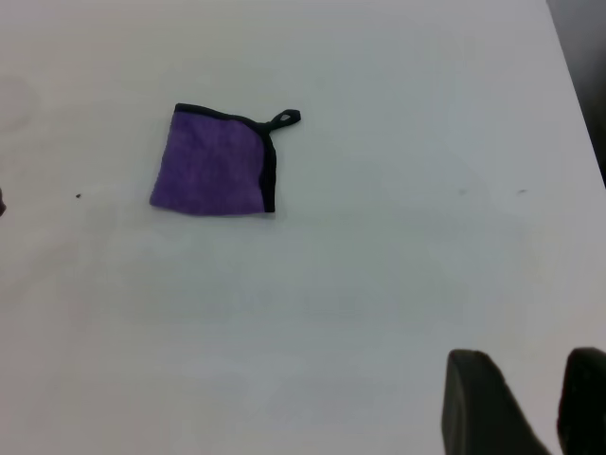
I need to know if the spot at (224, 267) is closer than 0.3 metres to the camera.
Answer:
no
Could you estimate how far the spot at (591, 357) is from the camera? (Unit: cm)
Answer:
Roughly 11.7 centimetres from the viewpoint.
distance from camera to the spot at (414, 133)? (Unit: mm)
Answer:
Roughly 605 millimetres.
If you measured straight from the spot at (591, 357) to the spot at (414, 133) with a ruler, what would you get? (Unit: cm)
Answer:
About 50.8 centimetres, straight-line.
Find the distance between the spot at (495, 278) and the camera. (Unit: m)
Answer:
0.522 metres.
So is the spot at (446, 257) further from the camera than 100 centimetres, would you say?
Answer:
no
